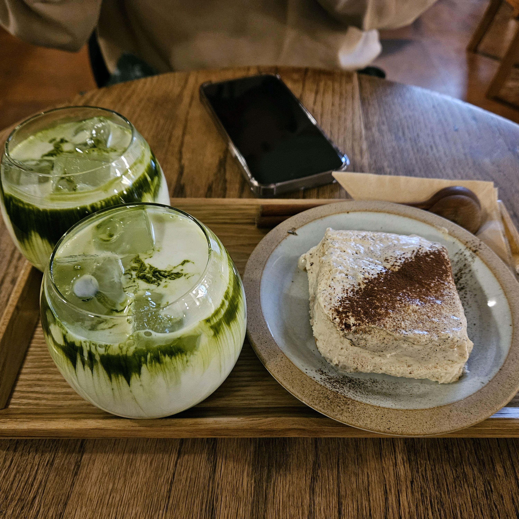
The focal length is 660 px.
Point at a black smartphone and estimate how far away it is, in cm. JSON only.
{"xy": [271, 134], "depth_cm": 50.5}
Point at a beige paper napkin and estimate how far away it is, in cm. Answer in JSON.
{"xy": [425, 192], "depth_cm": 44.7}
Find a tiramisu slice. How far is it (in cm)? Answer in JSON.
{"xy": [386, 306], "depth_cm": 34.9}
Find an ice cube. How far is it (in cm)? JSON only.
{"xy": [92, 282], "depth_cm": 29.3}
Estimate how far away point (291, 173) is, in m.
0.471
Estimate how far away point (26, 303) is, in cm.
38.7
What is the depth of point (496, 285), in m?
0.375
